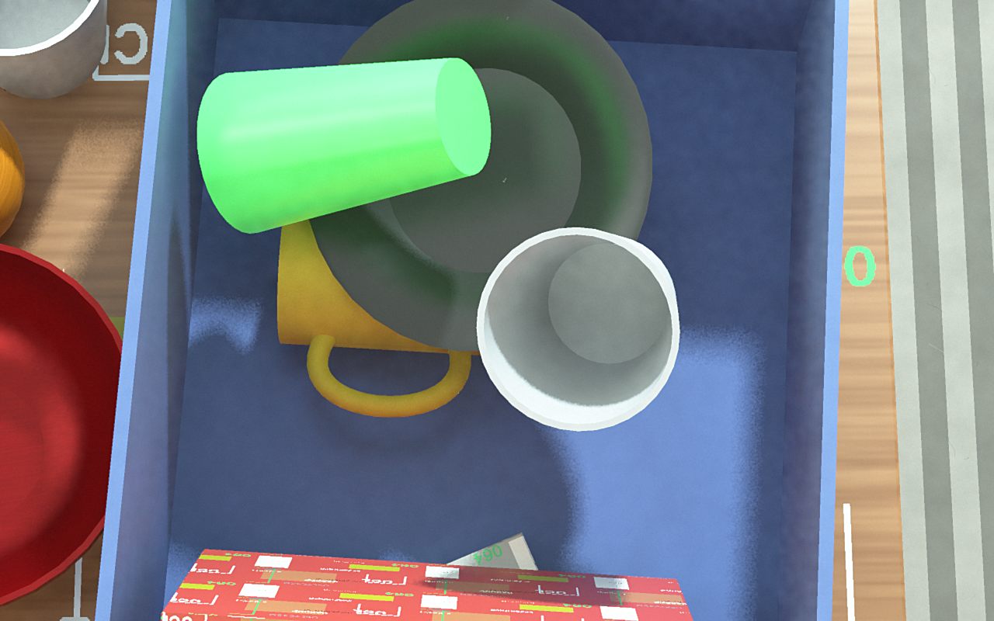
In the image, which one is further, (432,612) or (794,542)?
(794,542)

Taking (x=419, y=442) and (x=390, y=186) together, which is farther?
(x=419, y=442)

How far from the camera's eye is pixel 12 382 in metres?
1.324

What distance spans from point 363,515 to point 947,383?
95.8 cm

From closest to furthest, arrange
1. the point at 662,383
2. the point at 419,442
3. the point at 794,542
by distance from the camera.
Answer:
1. the point at 662,383
2. the point at 794,542
3. the point at 419,442

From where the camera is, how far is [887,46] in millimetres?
2246

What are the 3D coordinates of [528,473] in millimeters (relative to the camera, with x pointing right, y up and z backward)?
(15, -78, -1315)

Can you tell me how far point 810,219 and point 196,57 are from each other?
29.7 centimetres

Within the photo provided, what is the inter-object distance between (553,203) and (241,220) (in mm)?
141

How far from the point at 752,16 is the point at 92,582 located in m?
0.415

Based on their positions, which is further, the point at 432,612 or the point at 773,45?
the point at 773,45

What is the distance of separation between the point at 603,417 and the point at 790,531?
0.150 m

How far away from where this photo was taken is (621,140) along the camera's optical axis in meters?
1.228

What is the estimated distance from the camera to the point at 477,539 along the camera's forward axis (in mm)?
1306

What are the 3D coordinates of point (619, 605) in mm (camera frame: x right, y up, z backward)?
(53, -127, -1192)

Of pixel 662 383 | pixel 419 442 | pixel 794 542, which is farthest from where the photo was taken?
pixel 419 442

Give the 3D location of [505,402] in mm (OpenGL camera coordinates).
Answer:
(4, -44, -1324)

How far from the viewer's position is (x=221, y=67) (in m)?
1.370

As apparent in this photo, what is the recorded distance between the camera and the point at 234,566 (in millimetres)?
1228

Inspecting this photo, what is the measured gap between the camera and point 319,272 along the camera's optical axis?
4.161ft

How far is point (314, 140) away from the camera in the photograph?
1.191 metres

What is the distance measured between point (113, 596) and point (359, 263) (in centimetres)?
21.1

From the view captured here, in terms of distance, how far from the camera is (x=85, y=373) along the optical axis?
1.309 meters
